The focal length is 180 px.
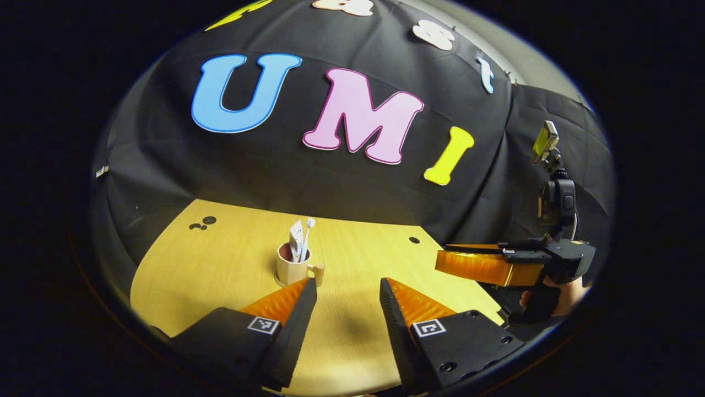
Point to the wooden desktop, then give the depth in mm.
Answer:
(220, 275), 304 mm

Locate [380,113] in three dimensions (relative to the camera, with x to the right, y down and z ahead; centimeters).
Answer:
(8.6, -31.3, 47.8)

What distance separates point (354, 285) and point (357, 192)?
0.373m

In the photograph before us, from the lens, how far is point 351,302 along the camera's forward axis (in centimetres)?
37.3

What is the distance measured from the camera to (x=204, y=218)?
453 mm

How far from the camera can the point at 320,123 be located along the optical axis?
1.503 ft

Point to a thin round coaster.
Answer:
[281,283]

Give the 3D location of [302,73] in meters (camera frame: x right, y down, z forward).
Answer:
(-0.140, -0.406, 0.350)

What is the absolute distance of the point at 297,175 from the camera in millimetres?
555

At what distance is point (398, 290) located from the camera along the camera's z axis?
119mm

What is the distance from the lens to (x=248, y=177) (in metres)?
0.513

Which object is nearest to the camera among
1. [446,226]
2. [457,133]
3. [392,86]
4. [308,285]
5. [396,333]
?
[396,333]

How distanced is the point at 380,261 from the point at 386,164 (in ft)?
1.254

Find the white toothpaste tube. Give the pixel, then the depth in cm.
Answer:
[296,238], 35.5 cm

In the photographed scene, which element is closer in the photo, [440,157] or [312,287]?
[312,287]

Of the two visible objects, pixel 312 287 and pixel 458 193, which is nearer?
pixel 312 287

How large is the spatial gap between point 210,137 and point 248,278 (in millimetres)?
477

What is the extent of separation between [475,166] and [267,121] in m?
0.875

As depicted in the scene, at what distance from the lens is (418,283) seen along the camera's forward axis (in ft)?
1.614

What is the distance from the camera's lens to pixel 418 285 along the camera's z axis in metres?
0.481
